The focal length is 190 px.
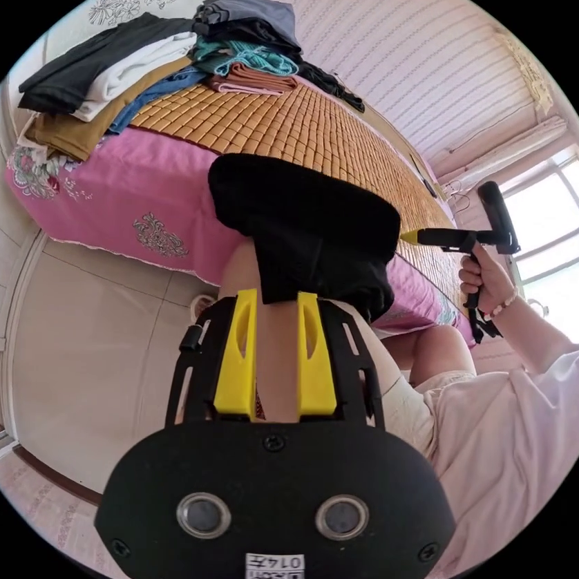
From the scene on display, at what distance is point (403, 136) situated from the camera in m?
1.59

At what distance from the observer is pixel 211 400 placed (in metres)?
0.06

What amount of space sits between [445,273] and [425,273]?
295mm

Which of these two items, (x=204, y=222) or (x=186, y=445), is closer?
(x=186, y=445)

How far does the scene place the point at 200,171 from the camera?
0.27 metres

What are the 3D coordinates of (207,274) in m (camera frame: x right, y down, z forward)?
(-0.219, -0.040, 0.491)

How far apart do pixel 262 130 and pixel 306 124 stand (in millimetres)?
216

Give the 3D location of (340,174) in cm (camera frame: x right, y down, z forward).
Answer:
(14.1, -30.8, 46.1)

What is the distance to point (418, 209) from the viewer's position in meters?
0.79

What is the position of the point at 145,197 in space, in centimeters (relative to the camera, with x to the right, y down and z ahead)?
(-24.6, -15.8, 25.6)

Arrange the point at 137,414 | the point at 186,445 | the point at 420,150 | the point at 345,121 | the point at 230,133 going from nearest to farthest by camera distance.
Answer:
the point at 186,445, the point at 230,133, the point at 137,414, the point at 345,121, the point at 420,150

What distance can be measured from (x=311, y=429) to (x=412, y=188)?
1198 millimetres

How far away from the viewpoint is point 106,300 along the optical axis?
1.771ft

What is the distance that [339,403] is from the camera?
6.3 centimetres

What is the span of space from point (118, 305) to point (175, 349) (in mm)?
288

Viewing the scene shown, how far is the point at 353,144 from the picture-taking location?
60.7 centimetres

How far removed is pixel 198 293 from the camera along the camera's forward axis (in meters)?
0.74

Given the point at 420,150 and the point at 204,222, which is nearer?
the point at 204,222

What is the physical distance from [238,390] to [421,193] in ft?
4.52

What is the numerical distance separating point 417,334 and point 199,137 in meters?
0.90

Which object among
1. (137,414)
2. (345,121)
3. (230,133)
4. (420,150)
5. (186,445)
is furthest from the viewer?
(420,150)

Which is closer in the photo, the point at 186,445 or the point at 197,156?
the point at 186,445

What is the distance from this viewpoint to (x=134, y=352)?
558mm
